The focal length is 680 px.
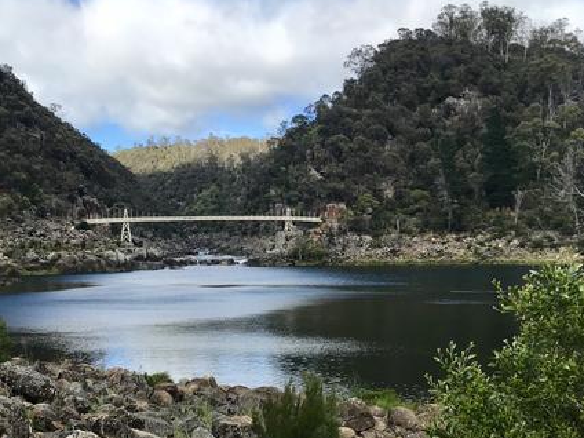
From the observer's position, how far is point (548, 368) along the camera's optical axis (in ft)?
29.0

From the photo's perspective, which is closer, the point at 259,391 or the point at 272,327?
the point at 259,391

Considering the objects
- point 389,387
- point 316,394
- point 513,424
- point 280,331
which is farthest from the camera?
point 280,331

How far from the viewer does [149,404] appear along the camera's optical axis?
20763mm

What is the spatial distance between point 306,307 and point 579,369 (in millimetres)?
56137

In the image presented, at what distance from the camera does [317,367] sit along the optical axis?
36.2 metres

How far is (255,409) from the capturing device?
56.6 feet

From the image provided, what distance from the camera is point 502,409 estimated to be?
9290 mm

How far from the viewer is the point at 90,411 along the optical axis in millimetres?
15777

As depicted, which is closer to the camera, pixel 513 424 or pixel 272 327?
pixel 513 424

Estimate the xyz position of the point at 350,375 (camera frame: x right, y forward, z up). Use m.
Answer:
(2.92, 34.10, -7.83)

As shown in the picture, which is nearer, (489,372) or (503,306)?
(503,306)

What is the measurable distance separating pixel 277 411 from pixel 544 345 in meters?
7.39

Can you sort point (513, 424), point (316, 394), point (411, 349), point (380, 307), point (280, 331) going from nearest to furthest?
point (513, 424)
point (316, 394)
point (411, 349)
point (280, 331)
point (380, 307)

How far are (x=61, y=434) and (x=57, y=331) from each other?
41170 mm

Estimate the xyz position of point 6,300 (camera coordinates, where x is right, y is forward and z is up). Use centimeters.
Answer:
(-3113, 7312, -894)

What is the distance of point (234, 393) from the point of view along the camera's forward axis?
26606 mm

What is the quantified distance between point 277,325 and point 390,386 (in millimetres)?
21811

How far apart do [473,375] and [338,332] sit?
3891 cm

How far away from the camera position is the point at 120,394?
21.9 m

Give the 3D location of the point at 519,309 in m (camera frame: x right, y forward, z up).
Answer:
(3.13, 9.46, -1.24)

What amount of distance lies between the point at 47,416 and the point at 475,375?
26.7 ft

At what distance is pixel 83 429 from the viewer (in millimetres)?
13091
